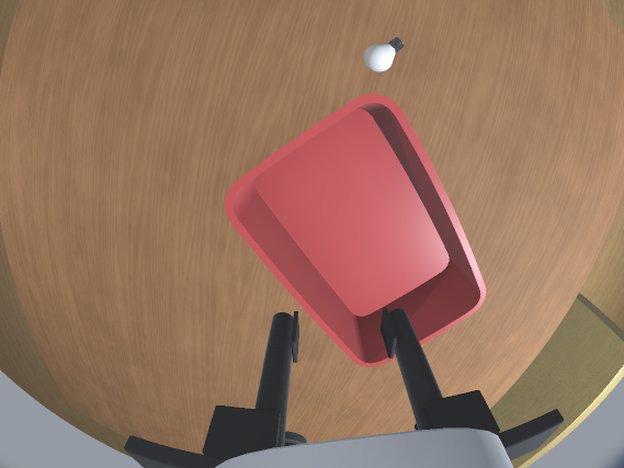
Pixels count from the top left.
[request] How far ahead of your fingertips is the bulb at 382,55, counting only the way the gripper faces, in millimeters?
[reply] about 133 mm
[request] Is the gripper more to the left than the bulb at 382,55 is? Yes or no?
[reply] yes
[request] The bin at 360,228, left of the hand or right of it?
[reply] right
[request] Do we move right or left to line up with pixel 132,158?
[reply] left
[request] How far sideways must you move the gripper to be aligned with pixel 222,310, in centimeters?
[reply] left: 12.8 cm
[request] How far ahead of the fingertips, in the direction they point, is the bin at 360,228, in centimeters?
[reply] about 15.9 cm
